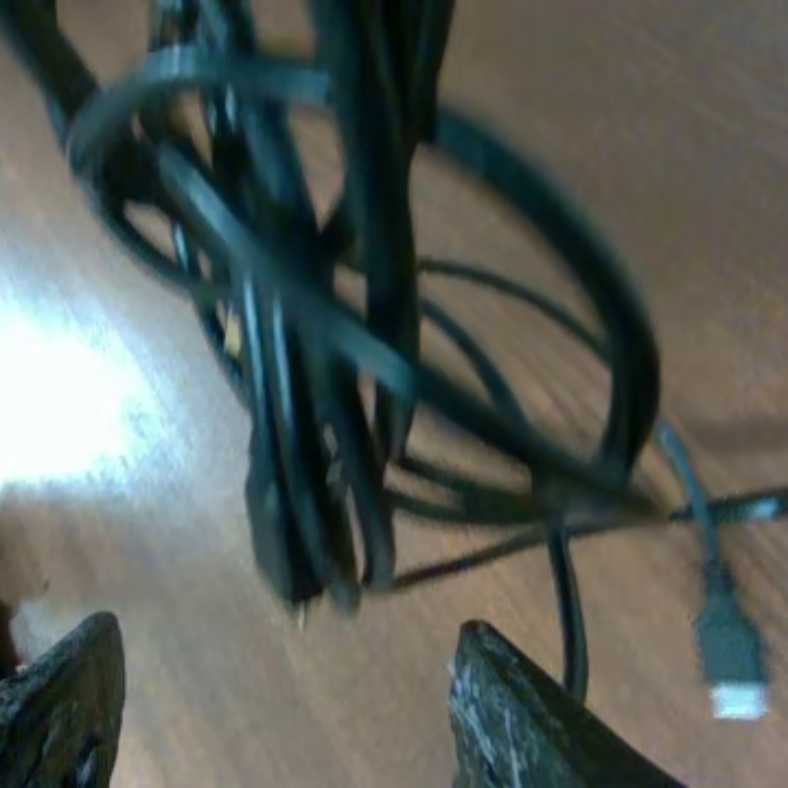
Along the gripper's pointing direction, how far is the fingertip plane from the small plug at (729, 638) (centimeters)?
14.4 centimeters more.
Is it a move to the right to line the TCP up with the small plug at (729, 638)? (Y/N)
Y.
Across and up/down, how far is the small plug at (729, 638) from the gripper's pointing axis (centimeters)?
The gripper should go 17.3 centimeters to the right and 13.4 centimeters down.
